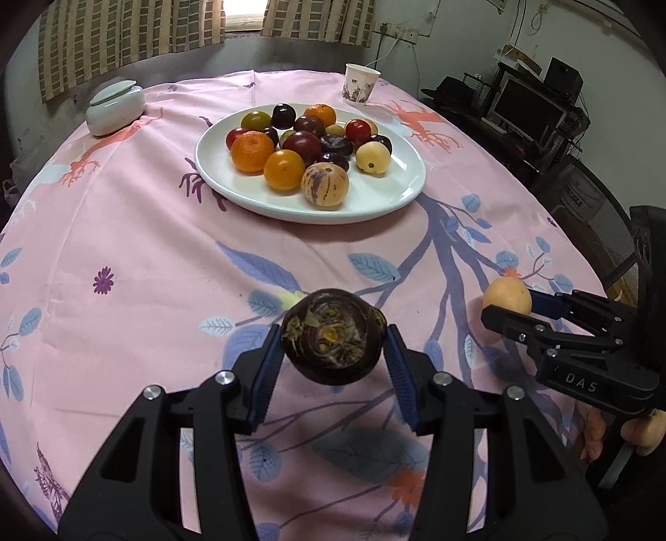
**Question:** What's the depth to the dark brown fruit seen at <332, 336>?
**Answer:** 0.103 m

**Question:** Tell me the distance from the viewpoint to the pink tablecloth seen at <146, 250>.
**Answer:** 0.176 m

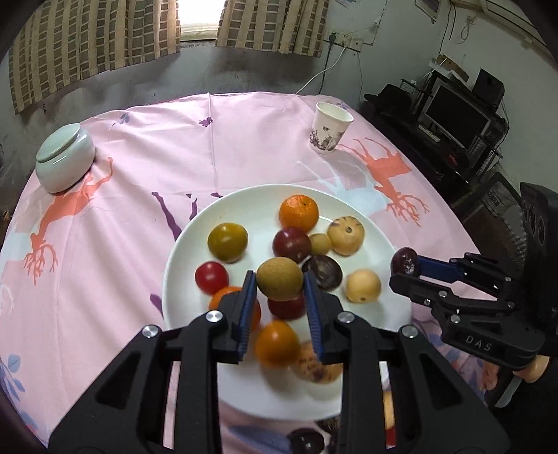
**Question:** What's the depth to the pink tabletop seen at <140, 168>?
**Answer:** 0.286 m

**Question:** Tell me the distance from the viewpoint to the surface at <173, 106>.
**Answer:** 0.411 m

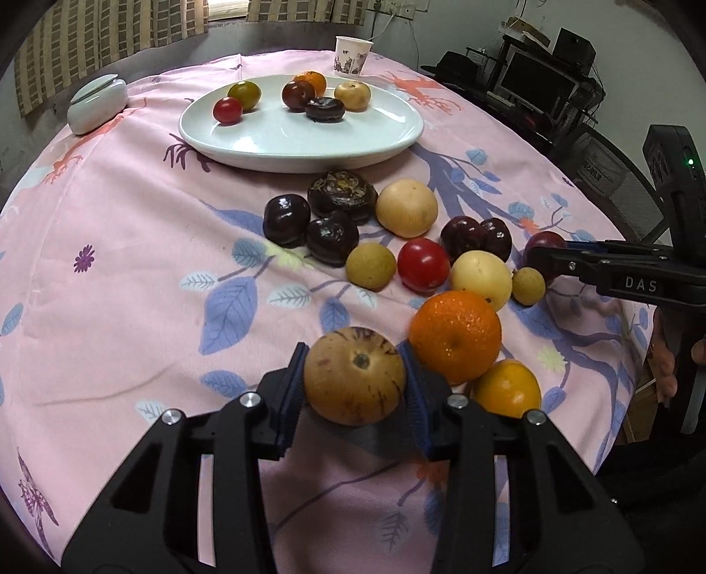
**Question:** What's the depth to the speckled tan fruit seen at <353, 376>?
**Answer:** 0.092 m

**Question:** Tell me the distance from the viewpoint to the white plate seen at <274, 141>.
**Answer:** 0.227 m

